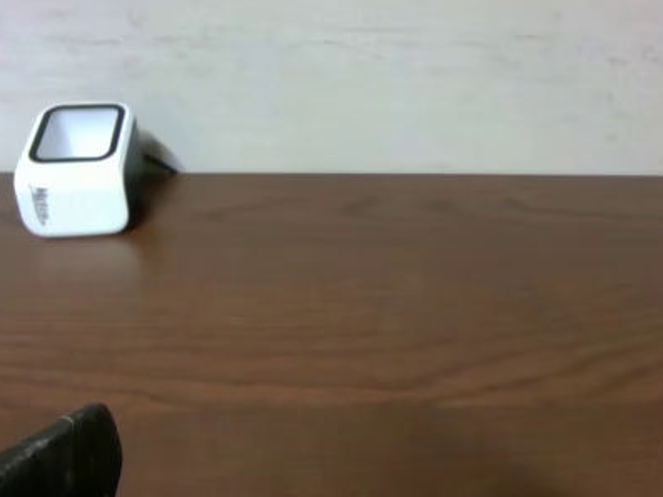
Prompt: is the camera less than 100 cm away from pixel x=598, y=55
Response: yes

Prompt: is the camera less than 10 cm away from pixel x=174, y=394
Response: no

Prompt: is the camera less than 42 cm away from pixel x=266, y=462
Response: yes

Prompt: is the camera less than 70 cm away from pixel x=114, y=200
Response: yes

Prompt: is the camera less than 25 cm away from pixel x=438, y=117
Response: no

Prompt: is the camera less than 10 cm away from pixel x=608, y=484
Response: no

